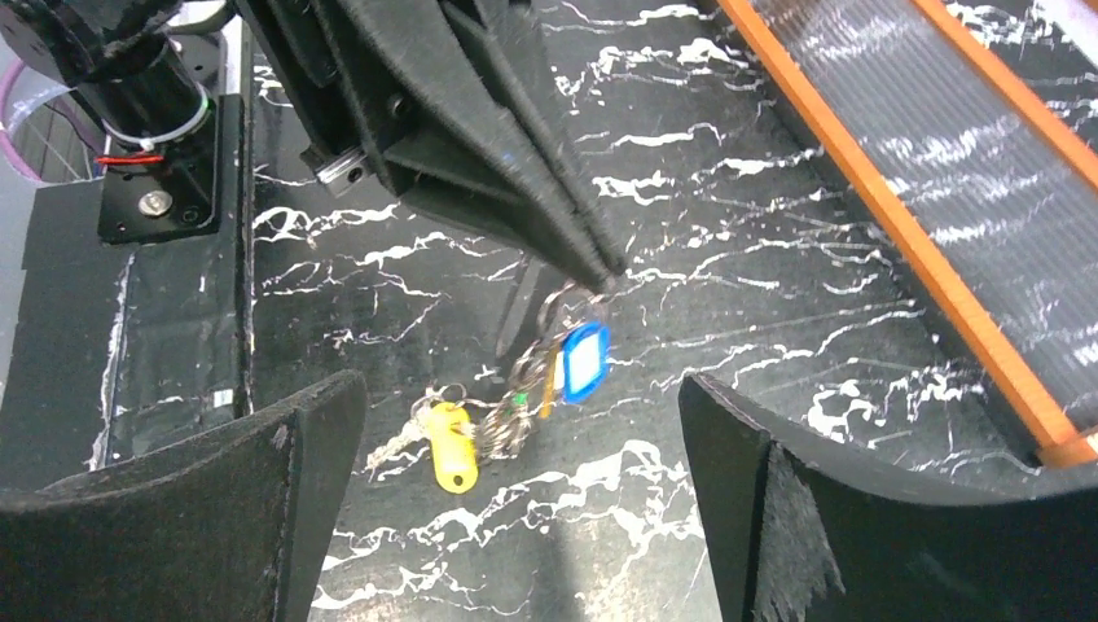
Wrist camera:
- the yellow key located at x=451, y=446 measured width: 2.2 centimetres
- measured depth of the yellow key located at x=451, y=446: 29.1 centimetres
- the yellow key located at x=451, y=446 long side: 4.8 centimetres
